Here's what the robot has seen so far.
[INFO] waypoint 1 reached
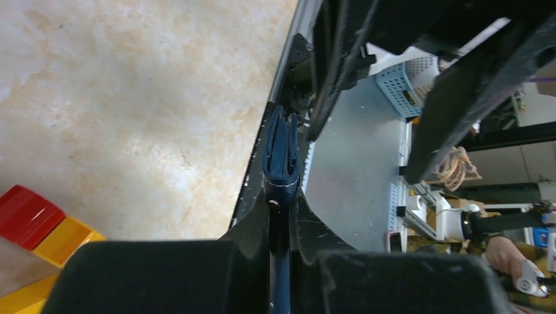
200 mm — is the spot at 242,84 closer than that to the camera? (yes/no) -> No.
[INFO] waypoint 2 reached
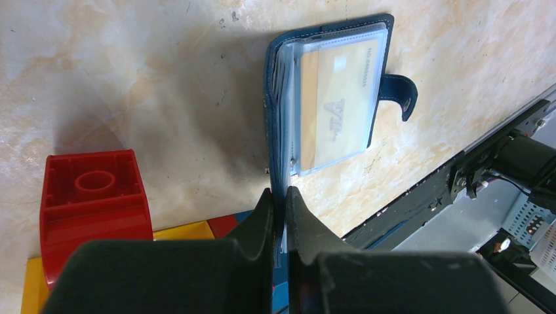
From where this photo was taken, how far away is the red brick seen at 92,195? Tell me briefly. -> Approximately 104 mm.
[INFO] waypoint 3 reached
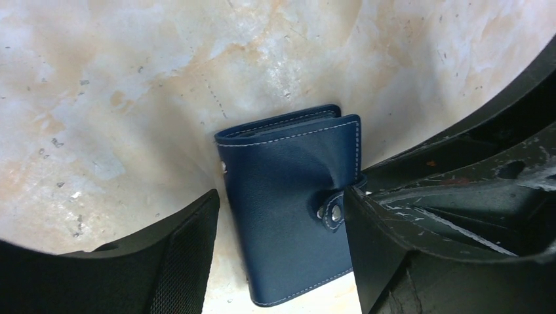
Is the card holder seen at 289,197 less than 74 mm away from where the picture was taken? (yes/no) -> No.
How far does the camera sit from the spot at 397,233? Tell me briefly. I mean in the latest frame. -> 86 mm.
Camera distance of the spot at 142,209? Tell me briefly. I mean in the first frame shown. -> Roughly 306 mm.
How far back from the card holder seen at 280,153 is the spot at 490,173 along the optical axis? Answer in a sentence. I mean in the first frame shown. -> My estimate is 3912 mm.
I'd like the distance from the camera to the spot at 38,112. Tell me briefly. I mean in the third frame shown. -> Approximately 113 mm.
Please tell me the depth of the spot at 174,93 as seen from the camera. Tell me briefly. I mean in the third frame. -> About 130 mm.
